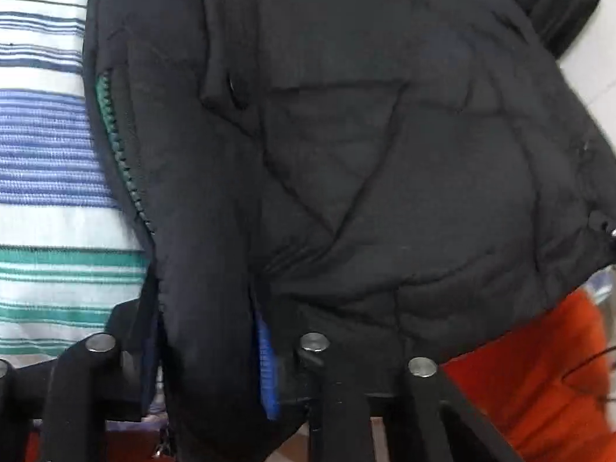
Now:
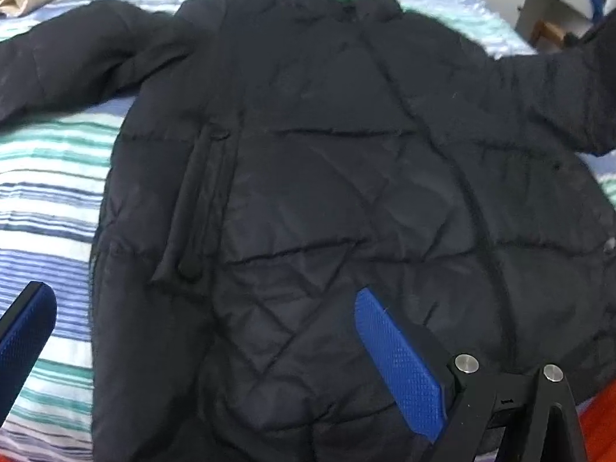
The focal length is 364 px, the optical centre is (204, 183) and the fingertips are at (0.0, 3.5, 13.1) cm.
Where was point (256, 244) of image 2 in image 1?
[303, 71]
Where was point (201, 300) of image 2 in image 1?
[253, 132]
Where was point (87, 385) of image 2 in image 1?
[101, 276]
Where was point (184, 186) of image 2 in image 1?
out of view
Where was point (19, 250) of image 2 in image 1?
out of view
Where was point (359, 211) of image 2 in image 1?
[397, 53]
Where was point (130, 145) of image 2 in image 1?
out of view
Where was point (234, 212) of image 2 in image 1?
[269, 35]
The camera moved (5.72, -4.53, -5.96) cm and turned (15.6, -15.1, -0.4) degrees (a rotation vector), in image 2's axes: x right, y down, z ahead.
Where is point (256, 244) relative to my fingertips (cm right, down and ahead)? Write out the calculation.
In image 1: (303, 71)
Lens distortion: small
With the camera's turn undone = (303, 71) rotated by (-15.6, 15.1, 0.4) degrees = (410, 168)
Disparity in x = 410 − 256 = 154 px
Pixels from centre = 410 − 204 = 206 px
Depth = (focal length × move right − pixels from centre × move ahead) / disparity = (364 × 5.72 − 206 × (-5.96)) / 154 = (2082.08 − (-1227.76)) / 154 = 3309.84 / 154 = 21.5 cm
Right of the camera = (x − centre x) × depth / focal length = (256 − 204) × 21.5 / 364 = 3.1 cm
Down from the camera = (y − centre y) × depth / focal length = (244 − 183) × 21.5 / 364 = 3.6 cm
Offset = (right, down, depth) − fingertips = (3.1, 3.6, 21.5) − (0.0, 3.5, 13.1) = (3.1, 0.1, 8.4) cm
Between the fingers? no
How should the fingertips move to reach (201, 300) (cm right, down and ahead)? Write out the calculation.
In image 1: (253, 132)
Lens distortion: small
With the camera's turn undone = (253, 132) rotated by (-15.6, 15.1, 0.4) degrees = (357, 233)
Disparity in x = 357 − 201 = 156 px
Pixels from centre = 357 − 204 = 153 px
Depth = (focal length × move right − pixels from centre × move ahead) / disparity = (364 × 5.72 − 153 × (-5.96)) / 156 = (2082.08 − (-911.88)) / 156 = 2993.96 / 156 = 19.2 cm
Right of the camera ≈ -0.1 cm
Down from the camera ≈ 6.4 cm
Offset = (right, down, depth) − fingertips = (-0.1, 6.4, 19.2) − (0.0, 3.5, 13.1) = (-0.1, 2.9, 6.1) cm
Between the fingers? no
